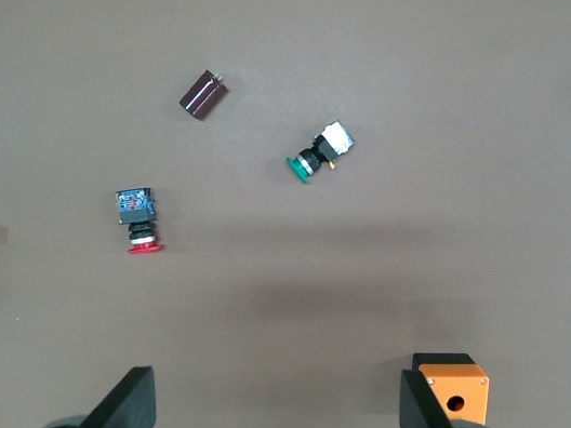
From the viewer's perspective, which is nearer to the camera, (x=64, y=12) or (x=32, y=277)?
(x=64, y=12)

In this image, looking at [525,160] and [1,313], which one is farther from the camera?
[1,313]

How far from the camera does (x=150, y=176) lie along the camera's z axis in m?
0.531

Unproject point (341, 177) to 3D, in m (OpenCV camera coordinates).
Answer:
(0.070, -0.045, 0.520)

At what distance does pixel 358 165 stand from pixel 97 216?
0.334 metres

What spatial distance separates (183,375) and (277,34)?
455 mm

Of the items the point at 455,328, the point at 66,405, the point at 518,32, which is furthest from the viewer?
the point at 66,405

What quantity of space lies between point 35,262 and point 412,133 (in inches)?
19.95

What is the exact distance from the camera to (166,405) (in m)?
0.574

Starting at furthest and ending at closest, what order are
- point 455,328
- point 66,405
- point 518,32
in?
1. point 66,405
2. point 455,328
3. point 518,32

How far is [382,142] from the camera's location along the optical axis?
51.1cm

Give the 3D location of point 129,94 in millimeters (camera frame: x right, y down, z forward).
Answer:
(-187, -144, 517)

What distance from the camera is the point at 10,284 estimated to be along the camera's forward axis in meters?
0.558

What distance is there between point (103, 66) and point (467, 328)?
0.566 metres

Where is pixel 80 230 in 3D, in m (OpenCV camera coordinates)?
(-0.260, 0.022, 0.544)

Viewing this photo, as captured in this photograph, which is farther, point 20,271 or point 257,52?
point 20,271

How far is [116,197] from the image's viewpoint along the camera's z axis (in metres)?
0.511

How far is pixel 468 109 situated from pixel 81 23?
0.473 m

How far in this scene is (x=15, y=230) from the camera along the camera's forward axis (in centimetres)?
54.7

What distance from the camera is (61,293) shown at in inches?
21.94

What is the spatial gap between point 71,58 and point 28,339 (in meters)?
0.368

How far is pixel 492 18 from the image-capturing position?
48.6 centimetres

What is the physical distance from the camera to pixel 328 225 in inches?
20.84
